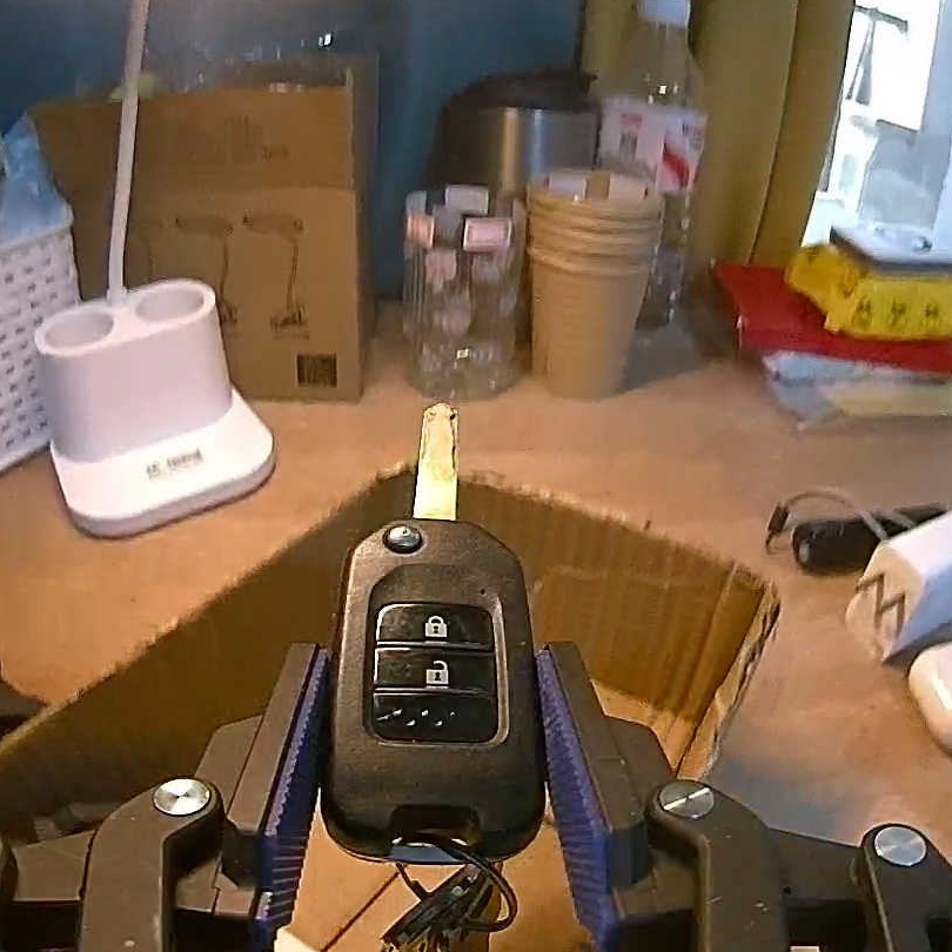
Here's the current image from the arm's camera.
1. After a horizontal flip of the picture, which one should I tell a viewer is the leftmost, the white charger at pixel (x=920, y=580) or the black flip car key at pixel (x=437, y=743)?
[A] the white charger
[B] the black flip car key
[A]
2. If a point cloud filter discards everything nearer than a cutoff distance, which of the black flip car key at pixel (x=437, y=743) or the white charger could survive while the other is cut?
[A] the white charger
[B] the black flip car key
[A]
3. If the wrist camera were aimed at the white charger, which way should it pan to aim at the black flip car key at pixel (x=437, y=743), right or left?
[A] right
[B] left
[B]
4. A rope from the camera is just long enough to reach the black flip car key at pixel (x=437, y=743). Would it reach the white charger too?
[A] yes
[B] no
[B]
